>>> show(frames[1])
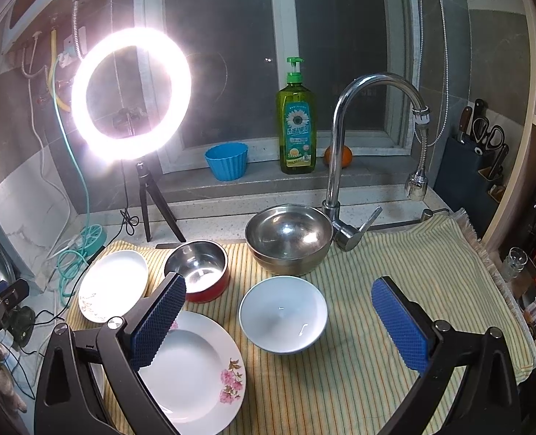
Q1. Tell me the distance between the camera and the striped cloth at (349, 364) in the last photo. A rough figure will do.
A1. Roughly 24 centimeters

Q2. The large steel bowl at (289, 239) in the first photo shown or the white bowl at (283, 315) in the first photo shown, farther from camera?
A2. The large steel bowl

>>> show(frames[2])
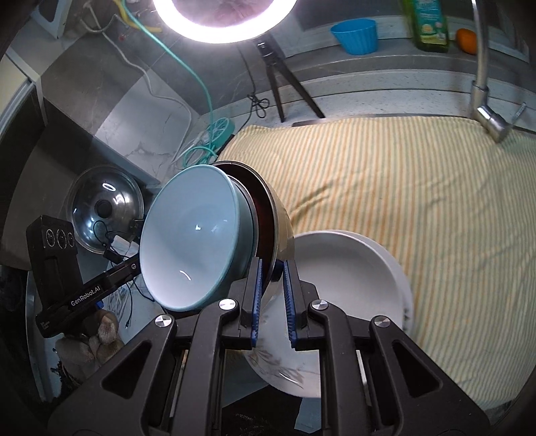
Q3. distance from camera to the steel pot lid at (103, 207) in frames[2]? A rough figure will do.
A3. Roughly 51 centimeters

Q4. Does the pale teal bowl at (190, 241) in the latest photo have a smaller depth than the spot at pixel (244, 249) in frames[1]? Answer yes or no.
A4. Yes

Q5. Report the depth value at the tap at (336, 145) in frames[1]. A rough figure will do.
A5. Roughly 34 centimeters

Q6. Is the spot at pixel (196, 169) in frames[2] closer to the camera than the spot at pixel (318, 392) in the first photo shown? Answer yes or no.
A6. Yes

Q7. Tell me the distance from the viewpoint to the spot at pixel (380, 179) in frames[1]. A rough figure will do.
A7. Roughly 54 centimeters

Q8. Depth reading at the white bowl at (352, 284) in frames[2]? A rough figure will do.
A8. Roughly 21 centimeters

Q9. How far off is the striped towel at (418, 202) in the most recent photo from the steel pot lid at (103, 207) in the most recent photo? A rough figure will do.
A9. Roughly 79 centimeters

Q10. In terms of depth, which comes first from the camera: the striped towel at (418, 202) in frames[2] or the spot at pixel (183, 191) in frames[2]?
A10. The spot at pixel (183, 191) in frames[2]

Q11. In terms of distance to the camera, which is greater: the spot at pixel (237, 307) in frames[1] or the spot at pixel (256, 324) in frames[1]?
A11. The spot at pixel (237, 307) in frames[1]

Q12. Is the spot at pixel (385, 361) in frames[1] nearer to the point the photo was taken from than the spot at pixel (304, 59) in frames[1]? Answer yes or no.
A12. Yes

